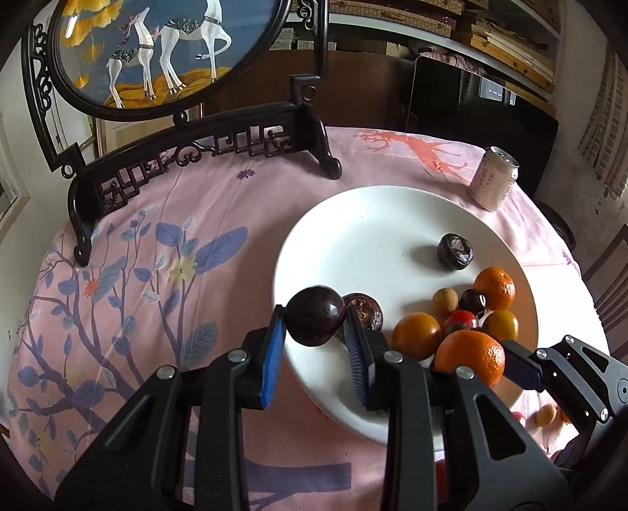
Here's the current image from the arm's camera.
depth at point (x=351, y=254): 22.6 centimeters
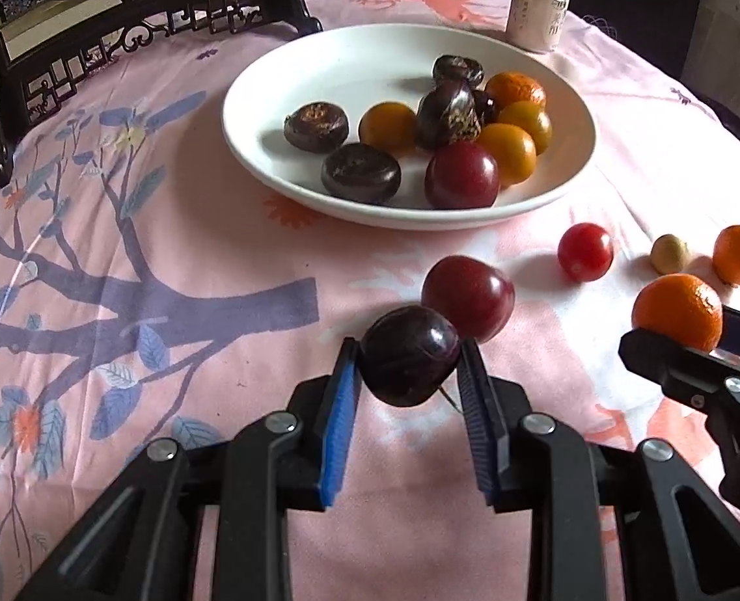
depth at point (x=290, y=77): 27.6 centimeters
